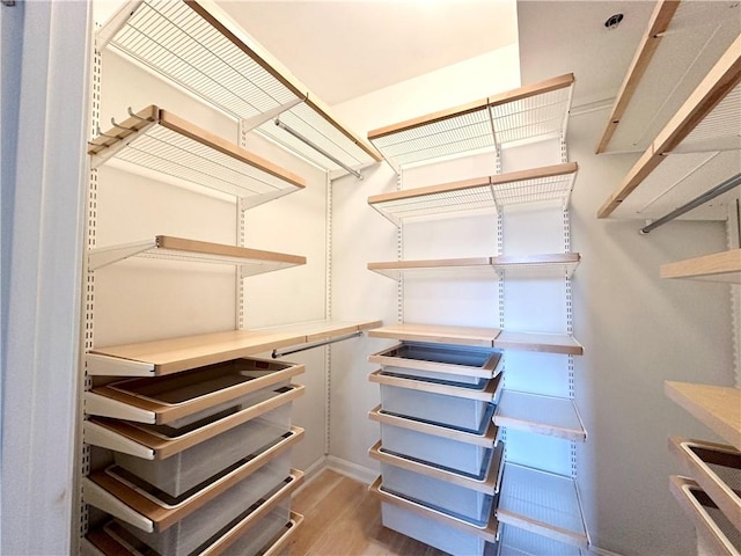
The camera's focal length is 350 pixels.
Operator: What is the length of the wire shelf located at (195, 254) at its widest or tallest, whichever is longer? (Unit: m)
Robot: around 0.600 m
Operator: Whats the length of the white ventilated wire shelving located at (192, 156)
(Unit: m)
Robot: around 0.657 m
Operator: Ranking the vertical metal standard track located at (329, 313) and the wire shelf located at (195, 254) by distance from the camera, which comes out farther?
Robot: the vertical metal standard track
